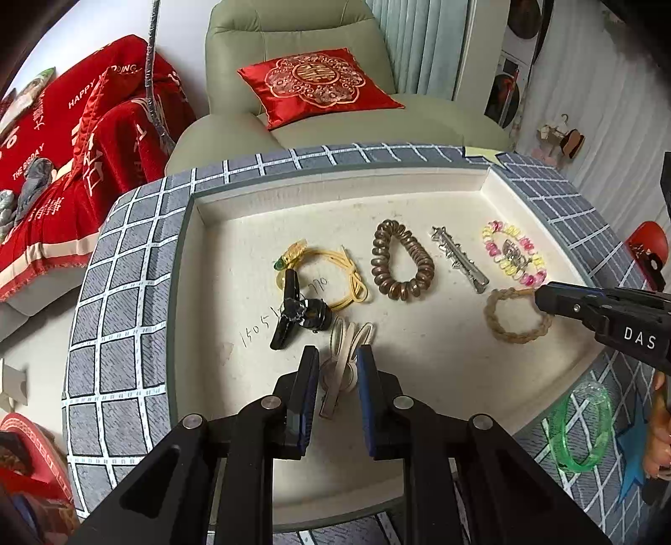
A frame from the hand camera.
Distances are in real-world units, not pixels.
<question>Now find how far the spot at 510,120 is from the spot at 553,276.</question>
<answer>approx. 2.065 m</answer>
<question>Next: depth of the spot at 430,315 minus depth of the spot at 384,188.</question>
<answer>approx. -0.061 m</answer>
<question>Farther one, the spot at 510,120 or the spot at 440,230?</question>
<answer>the spot at 510,120</answer>
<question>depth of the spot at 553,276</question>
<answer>approx. 0.175 m</answer>
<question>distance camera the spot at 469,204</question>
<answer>approx. 0.225 m</answer>
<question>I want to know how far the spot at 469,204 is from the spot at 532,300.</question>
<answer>approx. 0.115 m</answer>
